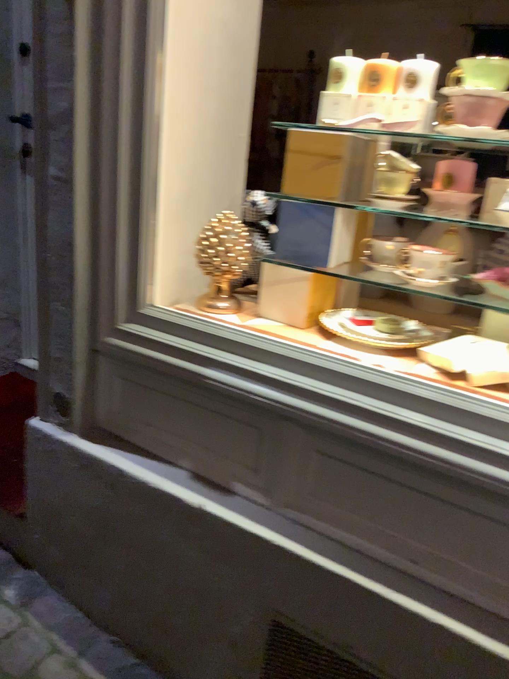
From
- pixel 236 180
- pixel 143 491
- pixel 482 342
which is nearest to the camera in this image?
pixel 482 342

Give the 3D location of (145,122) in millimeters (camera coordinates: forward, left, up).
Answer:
(1187, 227, 443)

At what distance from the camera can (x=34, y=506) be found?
151 cm

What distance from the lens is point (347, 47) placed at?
13.8 ft

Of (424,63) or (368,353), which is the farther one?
(424,63)

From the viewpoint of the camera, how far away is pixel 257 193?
4.85 ft

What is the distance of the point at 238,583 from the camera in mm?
1164

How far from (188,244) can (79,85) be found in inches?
18.1

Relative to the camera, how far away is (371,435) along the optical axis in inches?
39.5

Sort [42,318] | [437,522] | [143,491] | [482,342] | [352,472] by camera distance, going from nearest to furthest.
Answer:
[437,522], [352,472], [482,342], [143,491], [42,318]

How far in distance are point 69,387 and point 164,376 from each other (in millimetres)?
316

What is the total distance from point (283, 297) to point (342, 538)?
56cm

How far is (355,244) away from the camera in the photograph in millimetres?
1379

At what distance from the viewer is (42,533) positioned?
4.99 feet

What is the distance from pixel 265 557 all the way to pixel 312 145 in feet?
2.86

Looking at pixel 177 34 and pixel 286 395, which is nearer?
pixel 286 395

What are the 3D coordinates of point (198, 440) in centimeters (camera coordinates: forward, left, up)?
(126, 12, -24)

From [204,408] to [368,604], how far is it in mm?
501

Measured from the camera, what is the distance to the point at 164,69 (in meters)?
1.22

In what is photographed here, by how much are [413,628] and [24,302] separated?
1.83 m

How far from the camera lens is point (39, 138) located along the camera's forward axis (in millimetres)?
1233

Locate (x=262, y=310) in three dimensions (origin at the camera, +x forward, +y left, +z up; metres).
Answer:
(1.40, -0.02, 0.05)

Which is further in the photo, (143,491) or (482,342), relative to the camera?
(143,491)
